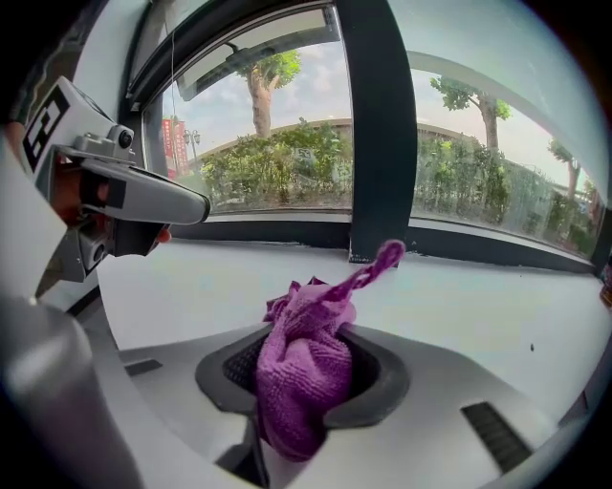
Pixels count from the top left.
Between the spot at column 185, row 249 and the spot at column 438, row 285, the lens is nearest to the spot at column 438, row 285.
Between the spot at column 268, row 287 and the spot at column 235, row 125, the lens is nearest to the spot at column 268, row 287.
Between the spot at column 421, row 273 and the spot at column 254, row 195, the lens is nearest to the spot at column 421, row 273.
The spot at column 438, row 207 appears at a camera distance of 0.24 m.
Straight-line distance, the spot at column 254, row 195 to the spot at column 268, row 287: 0.27 m.
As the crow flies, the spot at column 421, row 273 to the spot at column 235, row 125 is 0.51 m.
